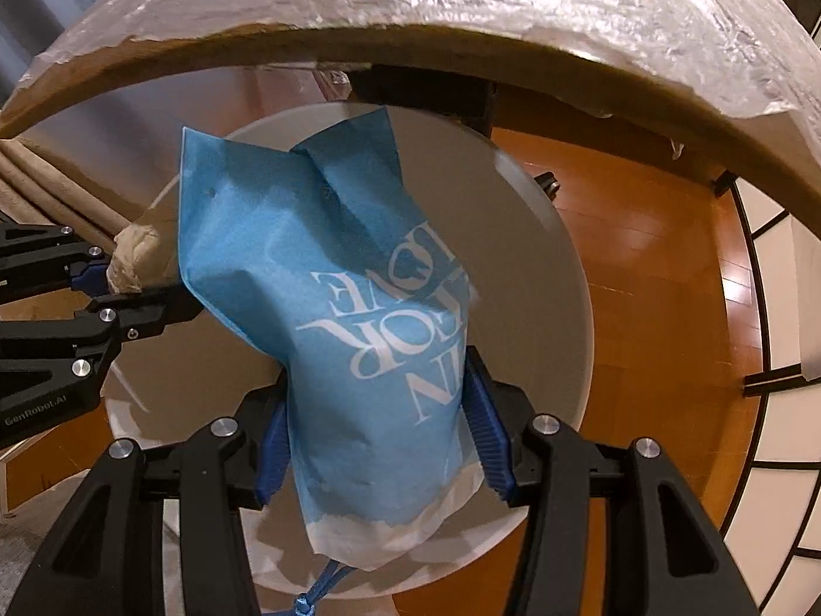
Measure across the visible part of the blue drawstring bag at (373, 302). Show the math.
Real span ≈ 5.7 cm
Endpoints: (268, 354), (458, 262)
Apparent span = sqrt((458 - 268)^2 + (354 - 262)^2) = 211 px
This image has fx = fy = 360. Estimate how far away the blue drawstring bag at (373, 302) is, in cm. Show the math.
Distance from the camera = focal length * real span / apparent span = 360 * 5.7 / 211 = 9.7 cm
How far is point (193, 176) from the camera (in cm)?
8.5
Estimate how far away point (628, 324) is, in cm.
85.1
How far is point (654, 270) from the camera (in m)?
0.89
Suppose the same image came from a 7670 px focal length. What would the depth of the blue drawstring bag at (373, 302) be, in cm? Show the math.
Distance from the camera = focal length * real span / apparent span = 7670 * 5.7 / 211 = 207.2 cm
